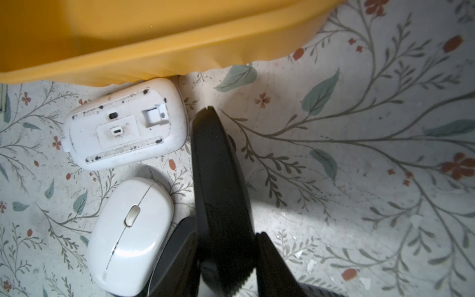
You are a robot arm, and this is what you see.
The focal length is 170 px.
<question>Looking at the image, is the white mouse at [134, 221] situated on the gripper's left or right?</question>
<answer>Left.</answer>
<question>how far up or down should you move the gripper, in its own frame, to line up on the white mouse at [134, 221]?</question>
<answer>Down by 2.4 cm.</answer>
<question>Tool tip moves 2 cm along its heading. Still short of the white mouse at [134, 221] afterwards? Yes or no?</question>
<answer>Yes.</answer>
